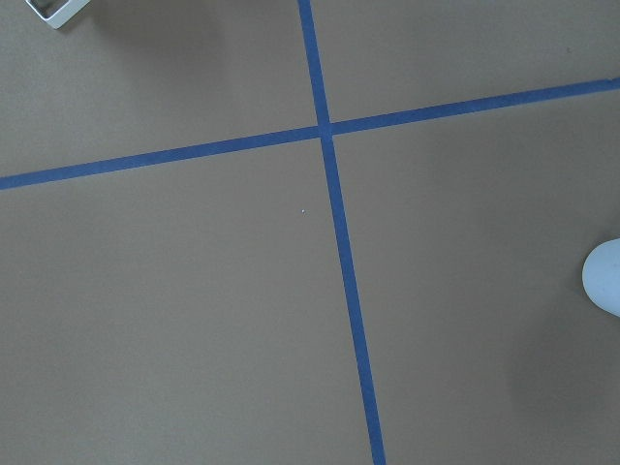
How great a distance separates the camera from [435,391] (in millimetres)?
361

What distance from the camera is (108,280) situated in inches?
14.37

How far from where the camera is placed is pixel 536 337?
0.36 m

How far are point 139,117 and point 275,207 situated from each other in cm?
13.4

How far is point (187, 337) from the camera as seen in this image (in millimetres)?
364

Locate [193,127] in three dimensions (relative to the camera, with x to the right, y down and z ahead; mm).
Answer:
(-95, -88, 366)

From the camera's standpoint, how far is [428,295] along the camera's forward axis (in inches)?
14.24

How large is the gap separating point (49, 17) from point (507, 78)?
1.214ft

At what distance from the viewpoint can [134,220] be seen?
0.37 meters

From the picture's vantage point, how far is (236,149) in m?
0.36

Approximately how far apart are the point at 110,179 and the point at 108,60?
98mm

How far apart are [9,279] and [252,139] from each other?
229 mm

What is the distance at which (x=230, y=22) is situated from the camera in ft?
1.21

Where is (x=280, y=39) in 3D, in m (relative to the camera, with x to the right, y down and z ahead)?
(-0.024, -0.159, 0.367)

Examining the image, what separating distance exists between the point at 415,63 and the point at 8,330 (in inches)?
15.58

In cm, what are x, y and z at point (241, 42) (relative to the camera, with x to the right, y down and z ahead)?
(-5.6, -15.7, 36.7)

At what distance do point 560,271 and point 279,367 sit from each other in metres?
0.24

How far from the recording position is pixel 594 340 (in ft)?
1.18
